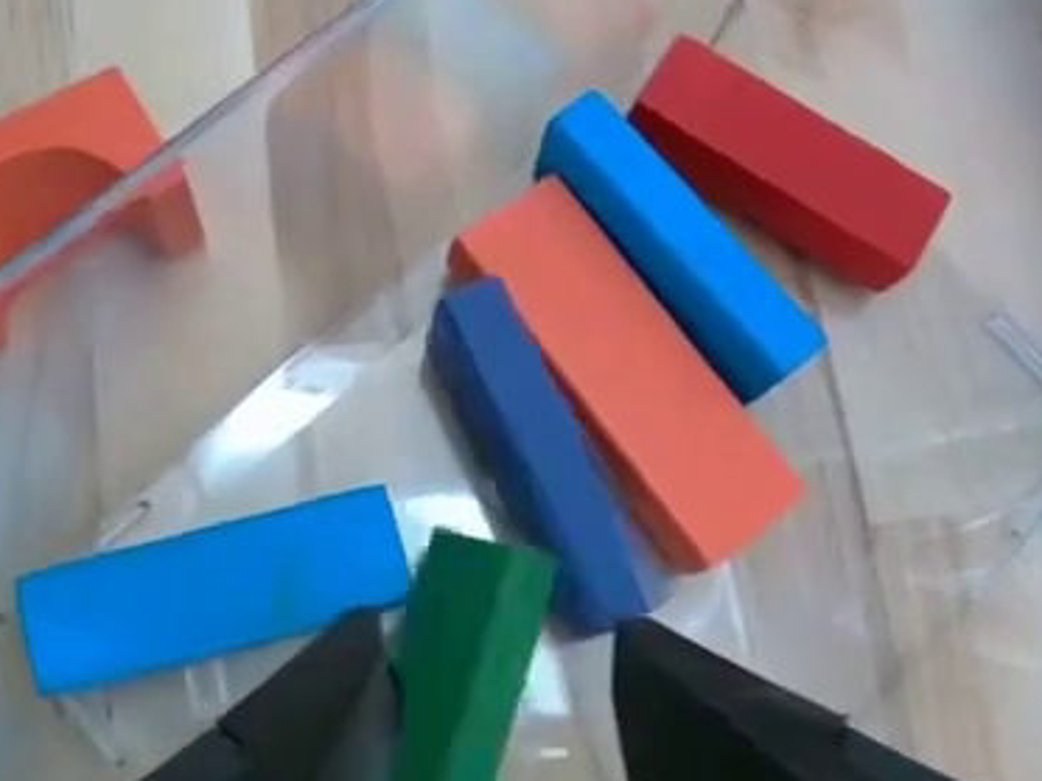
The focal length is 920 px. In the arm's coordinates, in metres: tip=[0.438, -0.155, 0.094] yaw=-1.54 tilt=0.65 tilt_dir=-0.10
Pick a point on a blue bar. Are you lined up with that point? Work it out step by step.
Blue bar: pixel (233, 586)
Spot straight below the gripper: (430, 698)
Error right in the image ~ -0.041 m
Error up in the image ~ 0.020 m
Image right, in the arm's axes = (cos(yaw), sin(yaw)) = (cos(-1.54), sin(-1.54)) = (0.031, -1.000)
Image up, in the arm's axes = (-sin(yaw), cos(yaw)) = (1.000, 0.031)
Move = error right * image right + error up * image up = -0.041 * (0.031, -1.000) + 0.020 * (1.000, 0.031) = (0.019, 0.042) m
New position = tip + move = (0.438, -0.155) + (0.019, 0.042) = (0.457, -0.113) m
Length of the move = sqrt(0.019**2 + 0.042**2) = 0.046 m
Lined up (within 0.02 m)? 0.046 >= 0.02, so no
